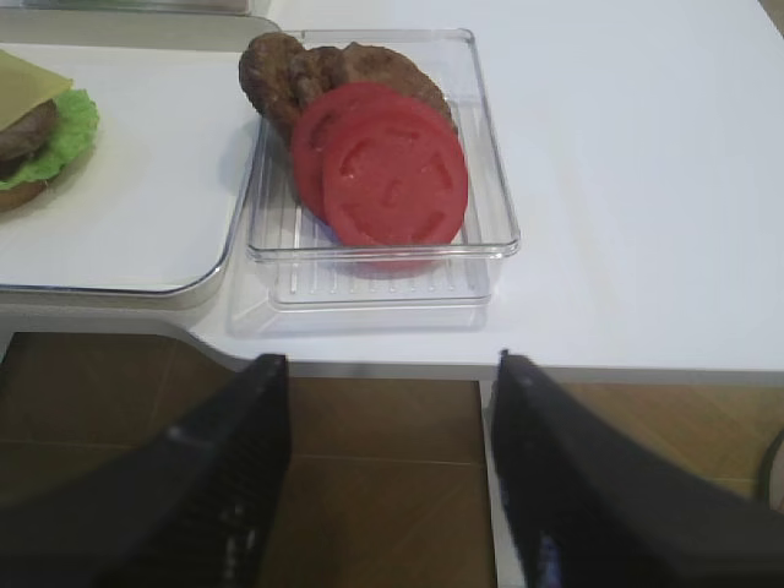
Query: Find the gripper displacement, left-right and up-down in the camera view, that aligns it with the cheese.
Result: Left: 21 centimetres and up: 4 centimetres.
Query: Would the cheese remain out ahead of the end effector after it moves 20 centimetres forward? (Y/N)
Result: Y.
